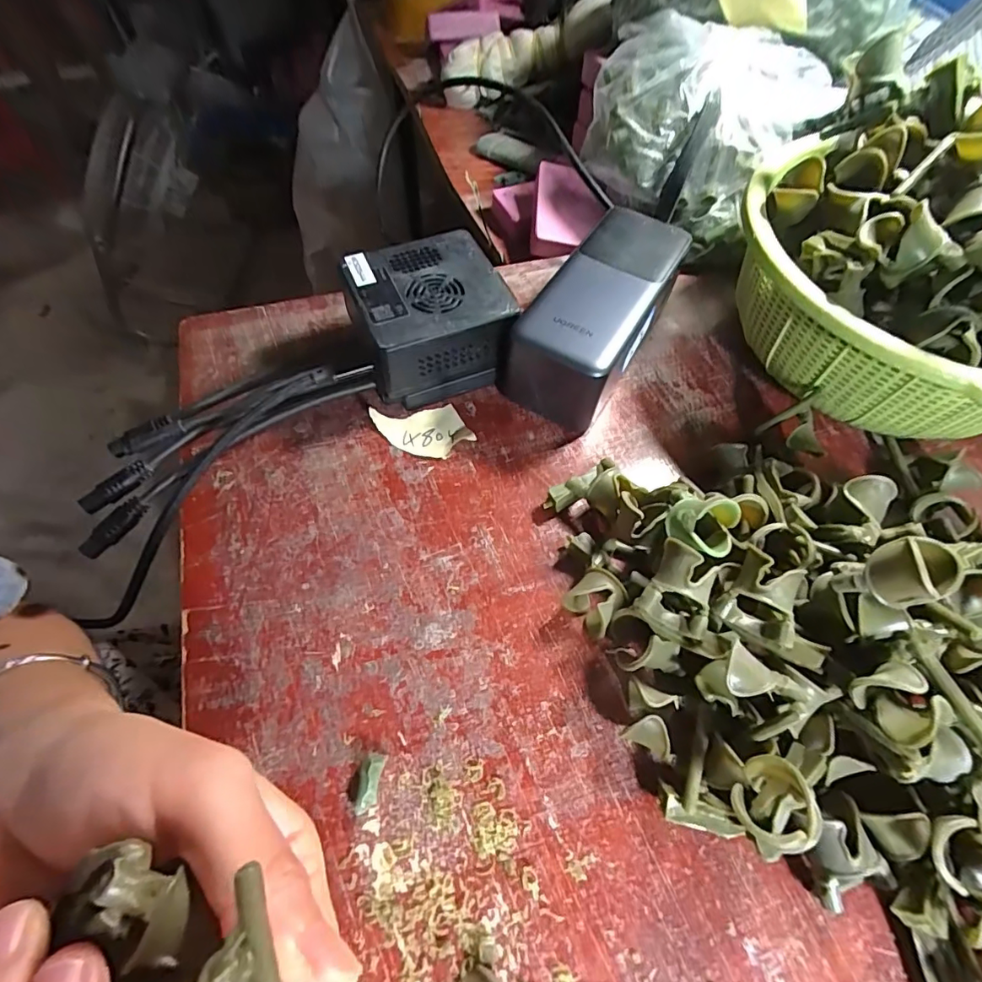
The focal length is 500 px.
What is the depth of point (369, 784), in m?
0.18
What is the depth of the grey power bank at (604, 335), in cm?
28.4
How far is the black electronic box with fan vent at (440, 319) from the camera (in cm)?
27.8
